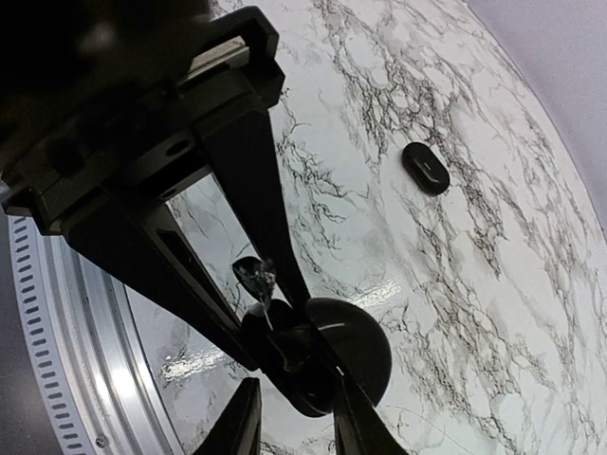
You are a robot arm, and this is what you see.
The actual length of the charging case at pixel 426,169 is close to 66 millimetres.
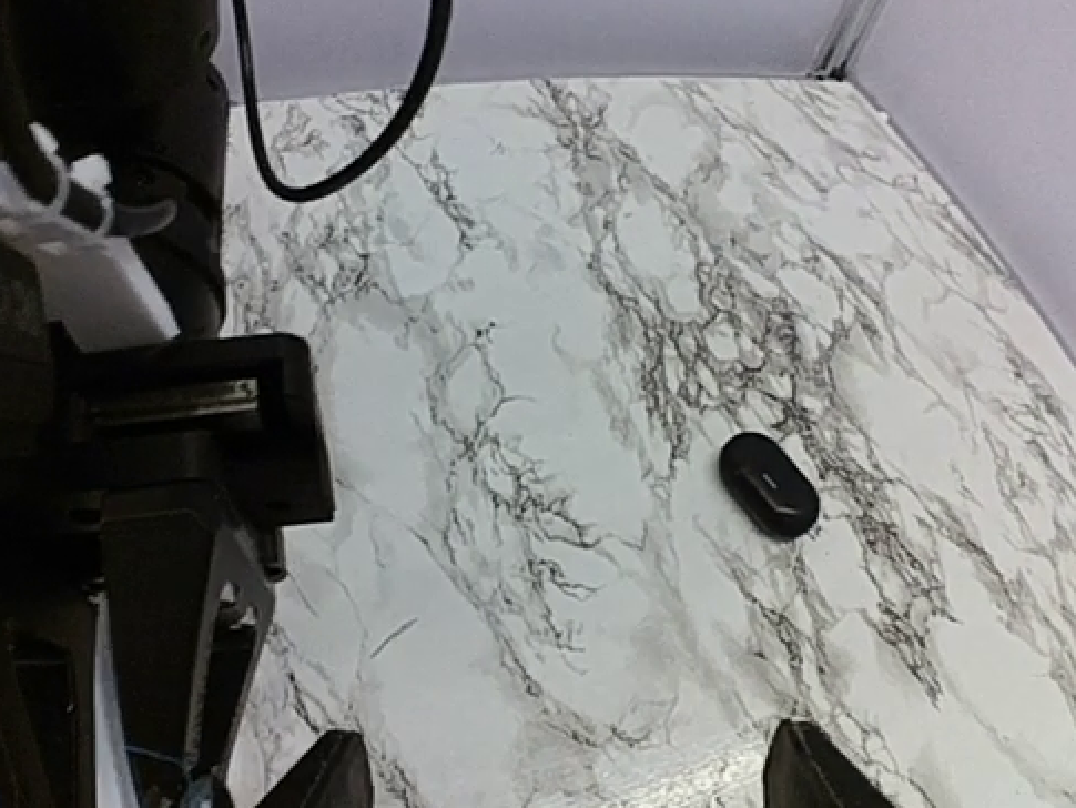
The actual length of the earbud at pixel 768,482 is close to 68 millimetres.
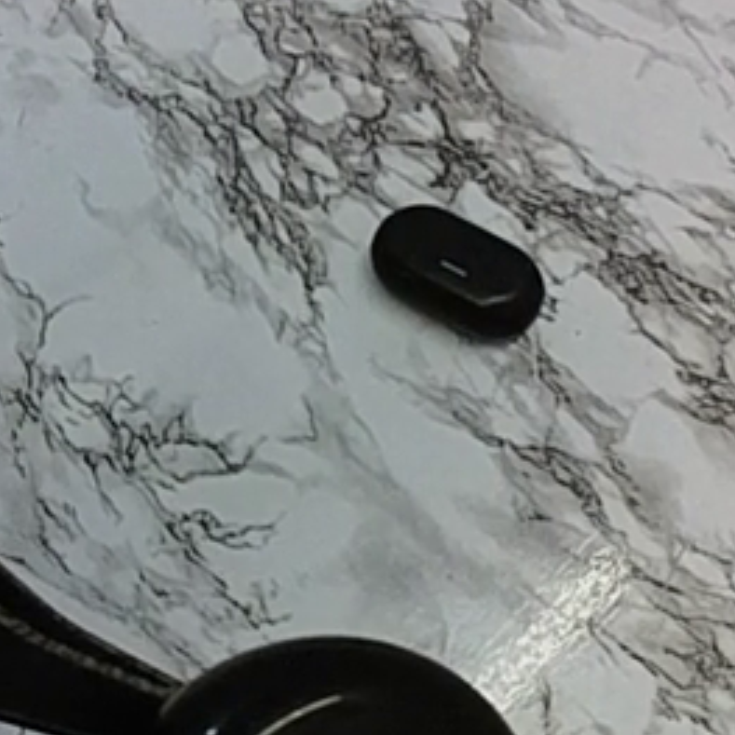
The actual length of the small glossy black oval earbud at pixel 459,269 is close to 67 millimetres.
